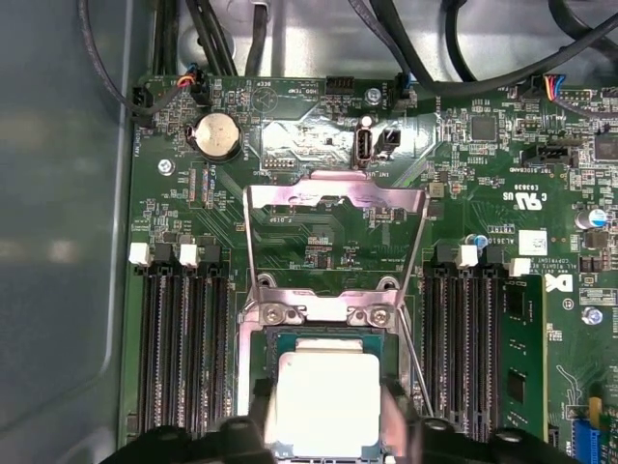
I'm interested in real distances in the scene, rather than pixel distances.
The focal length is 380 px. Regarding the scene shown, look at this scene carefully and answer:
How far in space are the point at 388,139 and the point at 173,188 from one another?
100mm

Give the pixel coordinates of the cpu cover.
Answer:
(332, 194)

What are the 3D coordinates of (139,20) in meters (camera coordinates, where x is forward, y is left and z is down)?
(0.183, 0.081, -0.104)

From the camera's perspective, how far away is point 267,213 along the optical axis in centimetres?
17.4

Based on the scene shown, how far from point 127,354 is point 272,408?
73 millimetres

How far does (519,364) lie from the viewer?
0.15 m

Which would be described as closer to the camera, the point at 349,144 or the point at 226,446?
the point at 226,446

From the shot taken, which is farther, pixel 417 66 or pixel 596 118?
pixel 596 118

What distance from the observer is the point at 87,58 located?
0.471 ft

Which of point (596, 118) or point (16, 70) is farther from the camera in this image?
point (596, 118)

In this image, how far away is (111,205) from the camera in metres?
0.16

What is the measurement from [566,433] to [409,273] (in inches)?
3.96

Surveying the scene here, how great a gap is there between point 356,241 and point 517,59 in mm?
127

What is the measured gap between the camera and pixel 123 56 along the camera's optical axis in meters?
0.17

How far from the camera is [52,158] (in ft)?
0.41

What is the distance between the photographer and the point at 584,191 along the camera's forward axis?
0.18m

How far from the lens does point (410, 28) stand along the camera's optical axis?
0.639 feet

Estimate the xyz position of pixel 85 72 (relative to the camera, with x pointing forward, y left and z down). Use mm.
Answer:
(142, 83, -61)
